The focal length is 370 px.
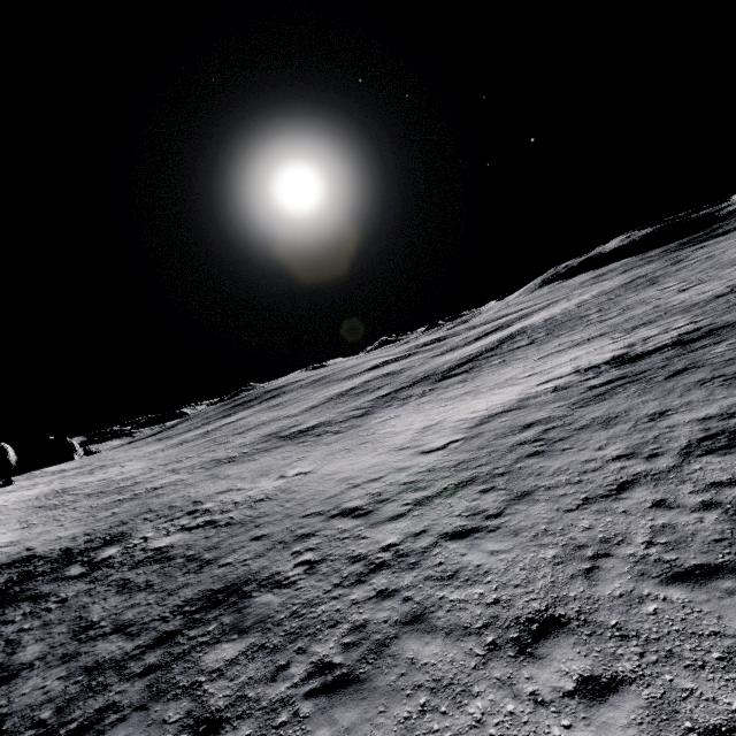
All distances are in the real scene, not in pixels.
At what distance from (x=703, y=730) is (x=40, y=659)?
1525 centimetres

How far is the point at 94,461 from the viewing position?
229 feet

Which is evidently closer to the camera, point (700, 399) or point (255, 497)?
point (700, 399)

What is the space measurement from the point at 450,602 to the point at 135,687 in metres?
7.19

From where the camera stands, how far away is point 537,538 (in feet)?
24.7

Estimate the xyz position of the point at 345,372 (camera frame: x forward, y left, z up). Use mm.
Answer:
(79938, 4871, -874)

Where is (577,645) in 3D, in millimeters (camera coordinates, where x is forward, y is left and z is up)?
(5086, -2901, -3838)

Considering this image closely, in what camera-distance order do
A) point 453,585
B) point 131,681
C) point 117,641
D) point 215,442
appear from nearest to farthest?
1. point 453,585
2. point 131,681
3. point 117,641
4. point 215,442

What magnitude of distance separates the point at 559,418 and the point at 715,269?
79.6 ft

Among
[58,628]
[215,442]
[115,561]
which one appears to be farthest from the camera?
[215,442]

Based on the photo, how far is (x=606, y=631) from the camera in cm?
511

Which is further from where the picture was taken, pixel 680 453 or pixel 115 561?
pixel 115 561

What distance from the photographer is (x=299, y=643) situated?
24.0ft

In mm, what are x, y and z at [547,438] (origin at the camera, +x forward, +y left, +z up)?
(12094, -5915, -2324)

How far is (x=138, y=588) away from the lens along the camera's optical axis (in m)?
12.8

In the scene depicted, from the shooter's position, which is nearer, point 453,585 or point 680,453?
point 453,585

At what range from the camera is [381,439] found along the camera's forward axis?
20328 millimetres

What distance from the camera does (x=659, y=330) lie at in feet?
63.9

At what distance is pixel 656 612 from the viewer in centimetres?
509

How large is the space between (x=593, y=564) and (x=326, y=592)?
5.67 m

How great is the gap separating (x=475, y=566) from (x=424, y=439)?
9.85 m

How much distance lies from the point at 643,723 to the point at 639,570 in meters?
2.36

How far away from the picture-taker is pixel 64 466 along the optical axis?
237 feet
